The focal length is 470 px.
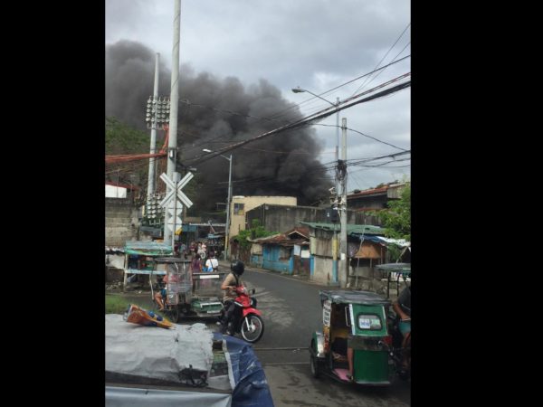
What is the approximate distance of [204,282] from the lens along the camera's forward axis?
901 cm

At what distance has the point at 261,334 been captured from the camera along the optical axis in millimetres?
6975

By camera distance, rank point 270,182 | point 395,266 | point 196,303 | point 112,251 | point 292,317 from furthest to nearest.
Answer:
point 270,182 > point 112,251 > point 292,317 > point 196,303 > point 395,266

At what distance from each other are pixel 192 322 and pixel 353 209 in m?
19.4

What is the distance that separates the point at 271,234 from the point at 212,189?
12.7 m

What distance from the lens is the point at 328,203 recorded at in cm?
3790

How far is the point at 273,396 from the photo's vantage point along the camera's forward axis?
16.1 ft

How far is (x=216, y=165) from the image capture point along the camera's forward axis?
40442 millimetres

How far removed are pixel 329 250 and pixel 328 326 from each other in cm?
1493

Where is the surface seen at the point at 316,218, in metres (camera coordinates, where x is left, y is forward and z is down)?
(-3.14, 32.98, 1.05)

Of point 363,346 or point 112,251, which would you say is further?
point 112,251

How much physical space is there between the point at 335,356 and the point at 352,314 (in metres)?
0.78

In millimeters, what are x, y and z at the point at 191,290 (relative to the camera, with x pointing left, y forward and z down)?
(1481, 8617, 1616)

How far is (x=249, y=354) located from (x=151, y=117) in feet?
50.8

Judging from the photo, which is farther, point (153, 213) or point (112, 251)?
point (153, 213)

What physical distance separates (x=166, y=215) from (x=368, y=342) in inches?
245

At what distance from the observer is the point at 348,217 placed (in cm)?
2918

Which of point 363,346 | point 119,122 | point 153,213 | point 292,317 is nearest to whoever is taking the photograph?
point 363,346

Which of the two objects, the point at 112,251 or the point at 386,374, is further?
the point at 112,251

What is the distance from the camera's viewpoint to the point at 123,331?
9.95 ft

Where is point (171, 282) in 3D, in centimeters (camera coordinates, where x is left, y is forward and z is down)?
(181, 840, 143)

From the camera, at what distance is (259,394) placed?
3.28 meters

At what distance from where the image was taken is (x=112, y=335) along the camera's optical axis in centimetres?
292
